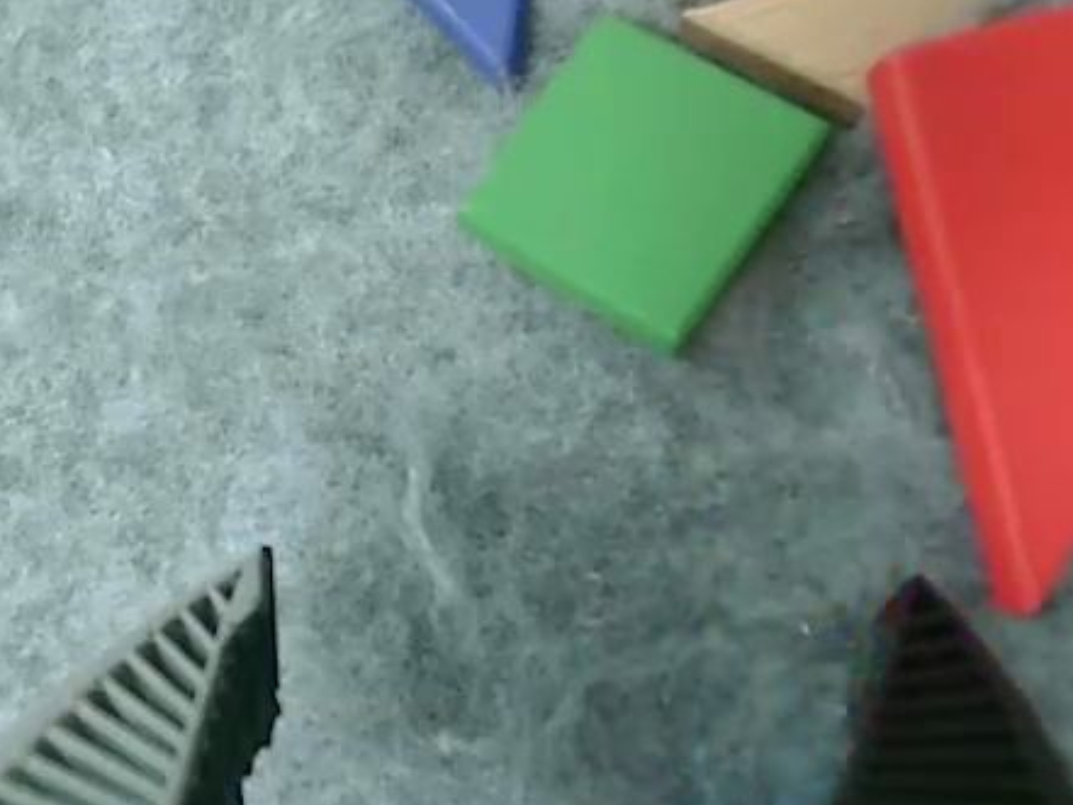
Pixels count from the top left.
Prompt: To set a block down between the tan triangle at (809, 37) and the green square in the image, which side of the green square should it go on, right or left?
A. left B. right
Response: B. right

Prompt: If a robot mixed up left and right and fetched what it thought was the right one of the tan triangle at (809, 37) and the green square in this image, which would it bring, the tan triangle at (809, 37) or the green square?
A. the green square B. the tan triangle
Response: A. the green square

